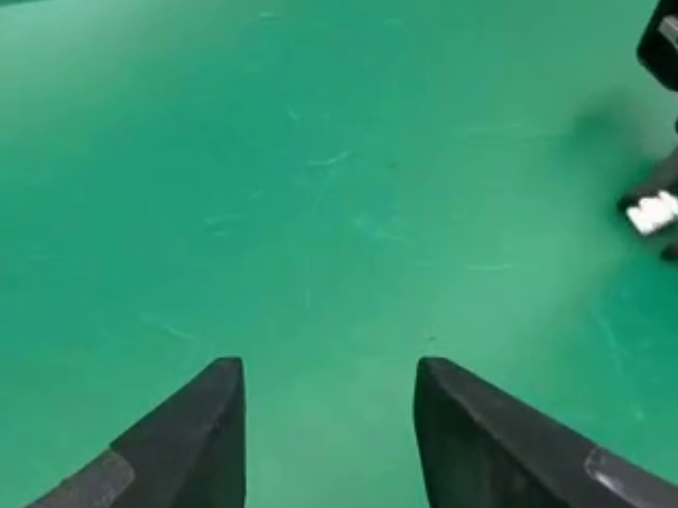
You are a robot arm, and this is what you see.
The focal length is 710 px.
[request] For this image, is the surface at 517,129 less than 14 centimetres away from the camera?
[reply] No
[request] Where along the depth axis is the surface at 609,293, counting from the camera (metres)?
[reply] Around 0.283 metres.
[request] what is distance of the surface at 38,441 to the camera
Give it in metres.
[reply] Roughly 0.167 metres from the viewpoint.
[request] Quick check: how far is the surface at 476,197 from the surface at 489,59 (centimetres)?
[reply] Somewhere around 11.1 centimetres.
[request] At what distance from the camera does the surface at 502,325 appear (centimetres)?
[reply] The camera is 25.1 centimetres from the surface at 502,325.
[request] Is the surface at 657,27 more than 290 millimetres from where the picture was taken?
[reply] Yes
